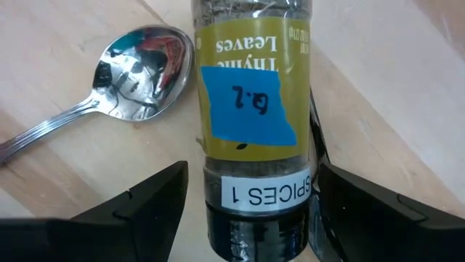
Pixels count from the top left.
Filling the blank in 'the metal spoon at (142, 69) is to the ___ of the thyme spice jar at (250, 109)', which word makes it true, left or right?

Left.

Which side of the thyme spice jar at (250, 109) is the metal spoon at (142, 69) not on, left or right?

Right.

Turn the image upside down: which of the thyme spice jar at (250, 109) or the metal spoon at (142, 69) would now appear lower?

The metal spoon.

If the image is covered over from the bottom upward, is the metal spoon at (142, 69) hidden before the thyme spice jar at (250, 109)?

No.

